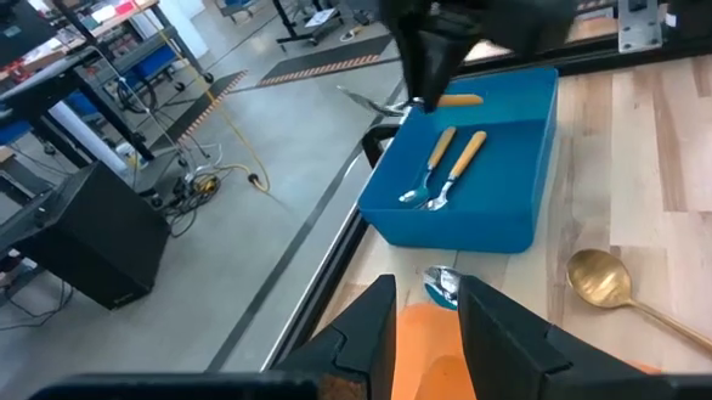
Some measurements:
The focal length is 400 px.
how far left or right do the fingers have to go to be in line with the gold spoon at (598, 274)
6.3in to the right.
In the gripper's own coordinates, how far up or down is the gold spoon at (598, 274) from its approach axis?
3.7in down.
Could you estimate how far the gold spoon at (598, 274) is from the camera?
12.7in.
